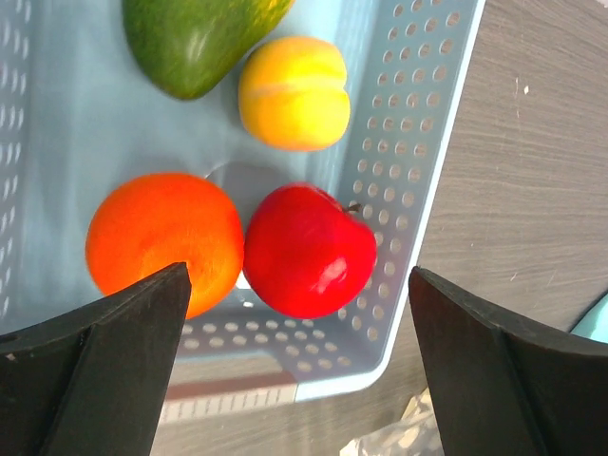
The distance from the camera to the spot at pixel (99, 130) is 196 mm.
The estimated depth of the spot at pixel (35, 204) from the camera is 189 mm.
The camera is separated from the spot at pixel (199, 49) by 166 mm.
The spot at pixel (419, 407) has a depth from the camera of 410 mm.
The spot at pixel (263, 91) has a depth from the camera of 188 mm.
